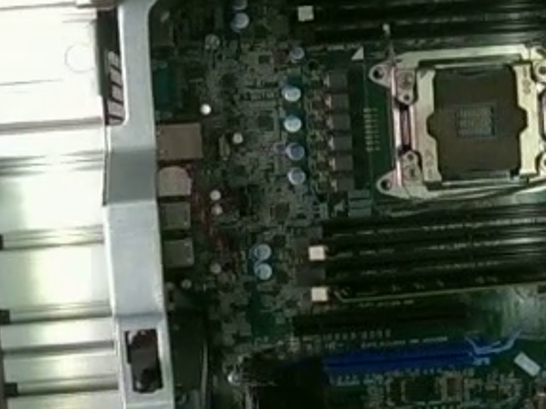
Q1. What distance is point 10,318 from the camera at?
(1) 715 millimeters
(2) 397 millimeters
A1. 2

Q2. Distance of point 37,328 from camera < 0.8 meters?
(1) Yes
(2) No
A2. 1

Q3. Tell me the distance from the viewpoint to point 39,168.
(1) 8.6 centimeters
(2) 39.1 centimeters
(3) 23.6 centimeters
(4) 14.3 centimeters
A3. 2

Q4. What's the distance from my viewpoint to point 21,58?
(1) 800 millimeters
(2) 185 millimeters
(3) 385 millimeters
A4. 3

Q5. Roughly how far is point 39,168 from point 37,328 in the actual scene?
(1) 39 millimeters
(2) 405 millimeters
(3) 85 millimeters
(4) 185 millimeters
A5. 3

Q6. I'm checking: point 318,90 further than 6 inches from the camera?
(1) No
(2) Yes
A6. 2

